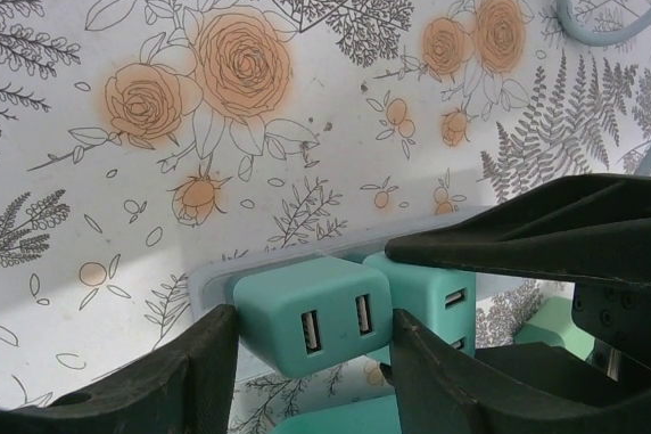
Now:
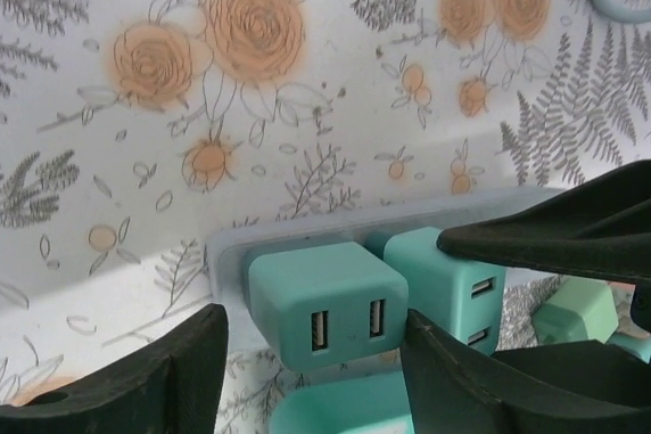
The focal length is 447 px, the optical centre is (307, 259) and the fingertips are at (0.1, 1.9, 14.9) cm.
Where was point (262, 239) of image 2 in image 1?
[248, 267]
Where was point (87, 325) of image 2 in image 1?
[76, 361]
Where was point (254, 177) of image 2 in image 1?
[243, 210]
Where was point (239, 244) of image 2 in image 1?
[225, 273]
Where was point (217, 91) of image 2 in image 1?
[207, 128]
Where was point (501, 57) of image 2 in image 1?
[480, 89]
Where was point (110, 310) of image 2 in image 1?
[101, 345]
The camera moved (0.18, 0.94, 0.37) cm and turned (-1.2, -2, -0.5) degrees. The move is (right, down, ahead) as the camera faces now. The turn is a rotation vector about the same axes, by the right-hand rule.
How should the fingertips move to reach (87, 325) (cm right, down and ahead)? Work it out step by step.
Match in image 1: (76, 361)
Lens distortion: small
Corrected for the turn = (76, 361) rotated by (1.2, 2, 0.5) degrees = (96, 348)
Shift in y = 348 - 325 = 23 px
Pixels from centre = 348 - 259 = 89 px
Depth = (focal length · move down - pixels from centre · move ahead) / shift = (447 · 0.94 - 89 · 0.37) / 23 = (420.18 - 32.93) / 23 = 387.25 / 23 = 16.8 cm
Right of the camera = (x - centre x) · depth / focal length = (87 - 307) · 16.8 / 447 = -8.3 cm
Down from the camera = (y - centre y) · depth / focal length = (325 - 259) · 16.8 / 447 = 2.5 cm
From the fingertips = (right, down, depth) - fingertips = (-8.3, 2.5, 16.8) - (0.1, 1.9, 14.9) = (-8.4, 0.6, 1.9) cm
Between the fingers? no
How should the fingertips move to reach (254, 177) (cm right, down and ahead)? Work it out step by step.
Match in image 1: (243, 210)
Lens distortion: small
Corrected for the turn = (243, 210) rotated by (1.2, 2, 0.5) degrees = (259, 200)
Shift in y = 200 - 177 = 23 px
Pixels from centre = 200 - 259 = -59 px
Depth = (focal length · move down - pixels from centre · move ahead) / shift = (447 · 0.94 - (-59) · 0.37) / 23 = (420.18 - (-21.83)) / 23 = 442.01 / 23 = 19.2 cm
Right of the camera = (x - centre x) · depth / focal length = (254 - 307) · 19.2 / 447 = -2.3 cm
Down from the camera = (y - centre y) · depth / focal length = (177 - 259) · 19.2 / 447 = -3.5 cm
From the fingertips = (right, down, depth) - fingertips = (-2.3, -3.5, 19.2) - (0.1, 1.9, 14.9) = (-2.4, -5.4, 4.3) cm
Between the fingers? no
